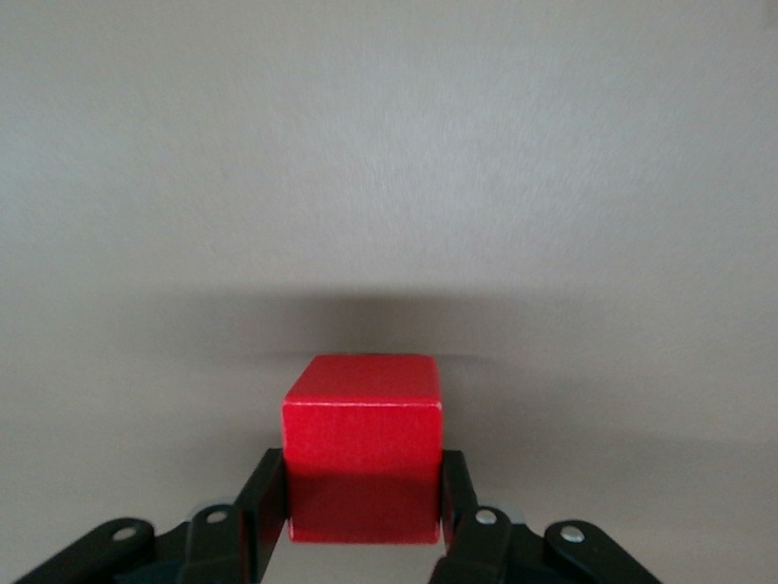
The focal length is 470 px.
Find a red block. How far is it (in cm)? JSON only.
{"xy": [362, 414], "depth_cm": 14.5}
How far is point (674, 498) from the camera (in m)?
0.204
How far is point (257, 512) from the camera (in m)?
0.122
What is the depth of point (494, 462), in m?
0.205
